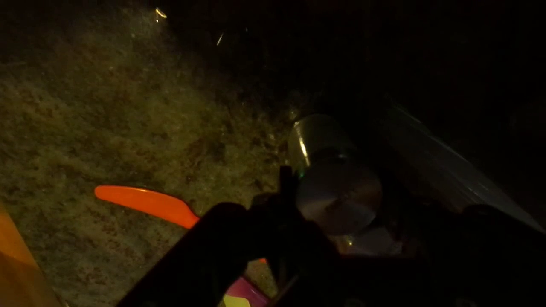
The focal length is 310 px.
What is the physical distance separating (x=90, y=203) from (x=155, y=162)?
2.76 inches

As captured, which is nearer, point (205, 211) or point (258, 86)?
point (258, 86)

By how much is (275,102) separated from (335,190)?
11.0 cm

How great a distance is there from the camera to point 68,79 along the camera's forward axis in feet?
0.744

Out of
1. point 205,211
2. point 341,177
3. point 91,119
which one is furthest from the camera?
point 205,211

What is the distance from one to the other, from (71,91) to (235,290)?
219 millimetres

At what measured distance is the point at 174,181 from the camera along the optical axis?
0.257 metres

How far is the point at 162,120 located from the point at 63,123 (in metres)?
0.075

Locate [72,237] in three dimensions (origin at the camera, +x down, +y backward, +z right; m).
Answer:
(0.073, -0.274, -0.178)

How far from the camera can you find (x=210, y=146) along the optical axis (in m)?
0.247

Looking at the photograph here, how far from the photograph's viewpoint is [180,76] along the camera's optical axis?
228 millimetres

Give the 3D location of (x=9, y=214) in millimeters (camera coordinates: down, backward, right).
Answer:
(51, -265, -225)

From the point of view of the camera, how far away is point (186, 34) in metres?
0.217

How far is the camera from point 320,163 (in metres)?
0.142

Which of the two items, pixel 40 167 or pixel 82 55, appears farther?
pixel 40 167

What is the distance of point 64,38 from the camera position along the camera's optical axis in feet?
0.711

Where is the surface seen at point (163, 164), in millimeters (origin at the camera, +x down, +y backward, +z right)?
(8, -252, -90)

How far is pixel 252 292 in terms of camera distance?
30.1 cm

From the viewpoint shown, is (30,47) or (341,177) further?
(30,47)

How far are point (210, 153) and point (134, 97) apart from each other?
7.0 cm

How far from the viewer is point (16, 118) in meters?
0.236

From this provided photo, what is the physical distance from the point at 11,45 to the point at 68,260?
0.603 ft

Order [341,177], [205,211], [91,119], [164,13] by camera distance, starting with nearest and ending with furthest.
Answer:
[341,177]
[164,13]
[91,119]
[205,211]
